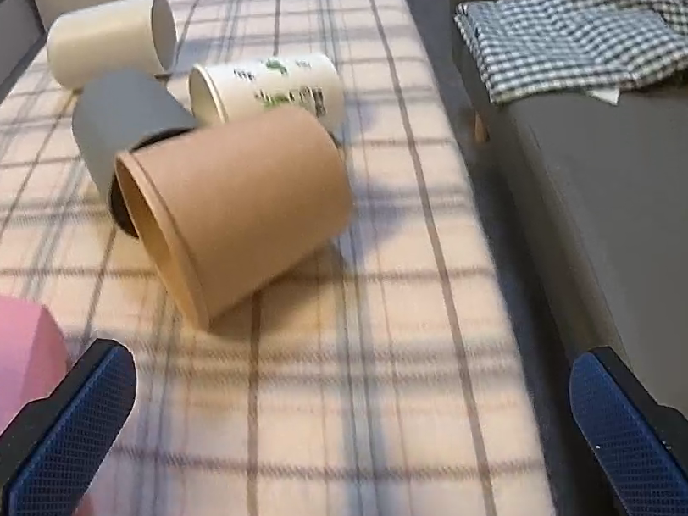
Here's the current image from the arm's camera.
Which is the far one, the grey cup at (127, 110) or the tan cup at (230, 205)? -> the grey cup
Between the tan cup at (230, 205) and the grey cup at (127, 110), how far is it? -> roughly 108mm
Check whether the tan cup at (230, 205) measures more than 100mm from side to side. -> no
